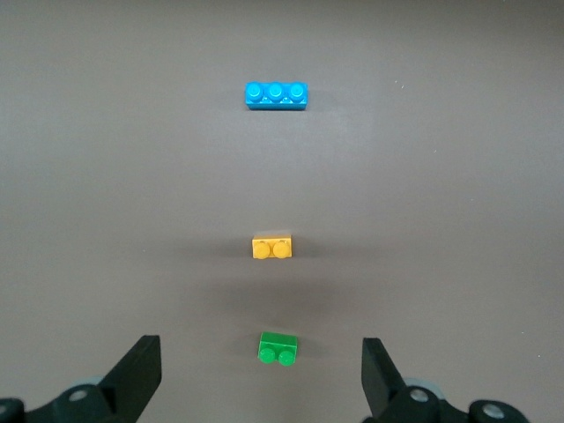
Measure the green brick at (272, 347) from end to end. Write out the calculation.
True span ≈ 6.1 cm
Edge pixels: (259, 346), (296, 351)
Apparent span = √((296 − 259)² + (351 − 346)²) = 37 px
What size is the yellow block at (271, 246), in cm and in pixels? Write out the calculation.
True span ≈ 6.1 cm
Edge pixels: (252, 246), (291, 246)
Apparent span = 291 − 252 = 39 px
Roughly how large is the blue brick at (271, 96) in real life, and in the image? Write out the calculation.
True span ≈ 9.2 cm
Edge pixels: (245, 96), (307, 96)
Apparent span = 307 − 245 = 62 px
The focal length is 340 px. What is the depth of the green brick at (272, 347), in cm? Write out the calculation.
Distance = focal length × true span / apparent span = 340 × 6.1 / 37 = 56.1 cm
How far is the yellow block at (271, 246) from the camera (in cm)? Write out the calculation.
Distance = focal length × true span / apparent span = 340 × 6.1 / 39 = 53.2 cm
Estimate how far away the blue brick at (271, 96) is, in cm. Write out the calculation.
Distance = focal length × true span / apparent span = 340 × 9.2 / 62 = 50.5 cm
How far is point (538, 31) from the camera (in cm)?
54.3
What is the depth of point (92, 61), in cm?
54.7
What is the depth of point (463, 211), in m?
0.576
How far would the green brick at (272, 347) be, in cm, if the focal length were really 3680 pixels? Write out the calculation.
Distance = focal length × true span / apparent span = 3680 × 6.1 / 37 = 606.7 cm
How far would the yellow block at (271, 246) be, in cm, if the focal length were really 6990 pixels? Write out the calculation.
Distance = focal length × true span / apparent span = 6990 × 6.1 / 39 = 1093.3 cm
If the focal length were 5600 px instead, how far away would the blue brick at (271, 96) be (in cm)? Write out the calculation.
Distance = focal length × true span / apparent span = 5600 × 9.2 / 62 = 831.0 cm
